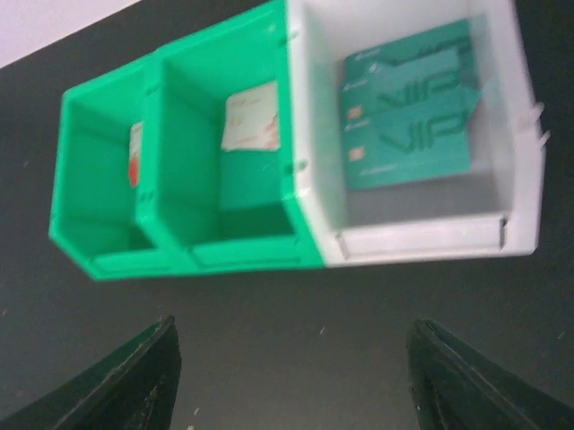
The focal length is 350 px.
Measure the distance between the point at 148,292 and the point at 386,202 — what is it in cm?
24.8

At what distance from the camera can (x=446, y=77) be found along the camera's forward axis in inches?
9.35

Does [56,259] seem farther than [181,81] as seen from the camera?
Yes

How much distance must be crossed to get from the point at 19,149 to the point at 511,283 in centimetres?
63.2

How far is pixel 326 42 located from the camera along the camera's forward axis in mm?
259

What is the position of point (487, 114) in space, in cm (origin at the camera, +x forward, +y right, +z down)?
(22.2, 13.0, -6.5)

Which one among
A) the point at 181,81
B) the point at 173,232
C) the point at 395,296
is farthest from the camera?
the point at 181,81

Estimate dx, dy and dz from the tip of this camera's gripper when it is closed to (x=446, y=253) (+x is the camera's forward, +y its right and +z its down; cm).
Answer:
(11.3, 9.4, -1.1)

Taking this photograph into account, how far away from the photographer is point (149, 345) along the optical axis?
78 mm

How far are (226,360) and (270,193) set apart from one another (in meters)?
0.148

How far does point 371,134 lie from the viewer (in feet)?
0.856

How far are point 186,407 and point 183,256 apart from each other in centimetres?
14.2

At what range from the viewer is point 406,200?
0.250 metres

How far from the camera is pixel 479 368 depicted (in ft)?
0.213

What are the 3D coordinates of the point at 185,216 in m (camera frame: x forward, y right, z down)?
(0.280, -0.078, 0.000)

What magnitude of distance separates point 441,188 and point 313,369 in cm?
16.1

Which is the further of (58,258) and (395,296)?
(58,258)

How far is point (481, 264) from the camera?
22.5cm

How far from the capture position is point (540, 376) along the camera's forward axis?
20.2cm

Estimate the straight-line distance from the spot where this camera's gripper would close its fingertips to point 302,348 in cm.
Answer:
18.8

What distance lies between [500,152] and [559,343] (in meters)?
0.116

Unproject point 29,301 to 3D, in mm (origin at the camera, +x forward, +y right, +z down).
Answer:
(444, -325, 109)

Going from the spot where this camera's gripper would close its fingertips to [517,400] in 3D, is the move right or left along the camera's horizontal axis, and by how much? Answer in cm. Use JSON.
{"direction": "right", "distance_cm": 3.4}

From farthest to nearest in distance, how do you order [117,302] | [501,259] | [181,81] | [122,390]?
[117,302]
[181,81]
[501,259]
[122,390]

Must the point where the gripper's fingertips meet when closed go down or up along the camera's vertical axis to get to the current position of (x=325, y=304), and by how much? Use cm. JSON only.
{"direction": "down", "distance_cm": 3.4}

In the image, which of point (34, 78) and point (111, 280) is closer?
point (111, 280)

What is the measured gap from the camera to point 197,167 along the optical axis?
0.301 metres
